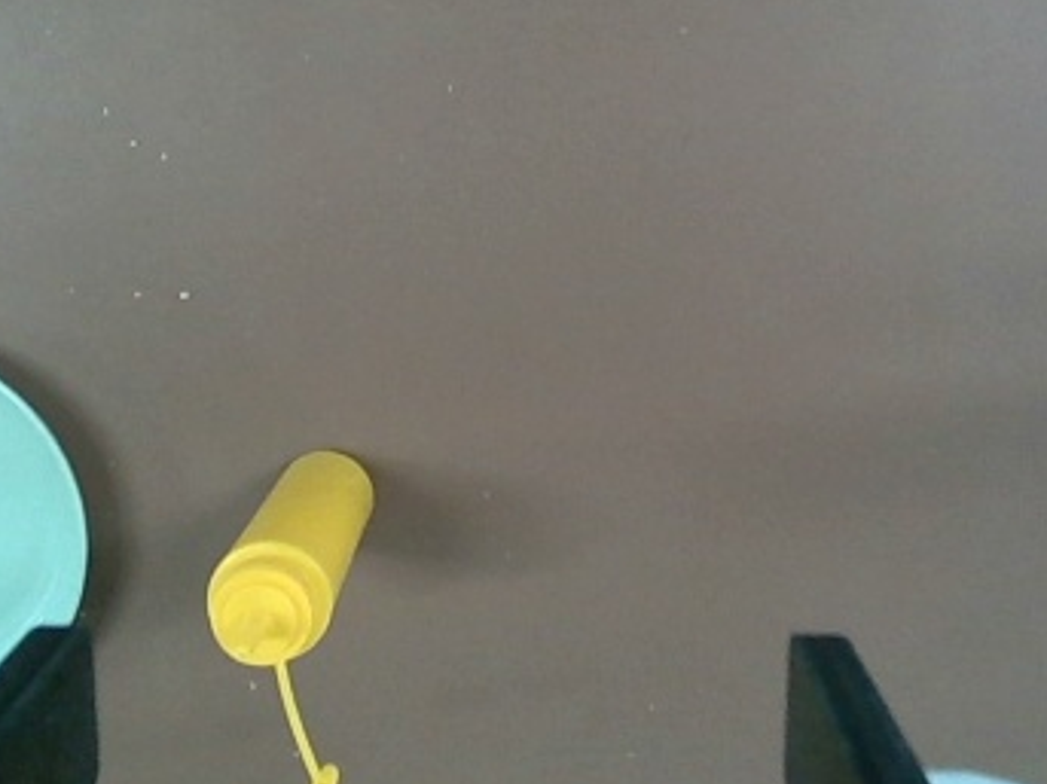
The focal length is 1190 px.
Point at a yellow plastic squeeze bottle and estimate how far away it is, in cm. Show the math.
Position in the image: (273, 584)
Edge pixels: (208, 613), (329, 628)
Size in pixels = sqrt((329 - 208)^2 + (628 - 613)^2) = 122 px
Actual size ≈ 4.5 cm
Depth = focal length * actual size / size in pixels = 1190 * 4.5 / 122 = 43.9 cm
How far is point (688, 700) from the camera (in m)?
0.593
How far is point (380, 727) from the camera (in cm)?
59.9
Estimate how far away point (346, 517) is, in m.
0.519
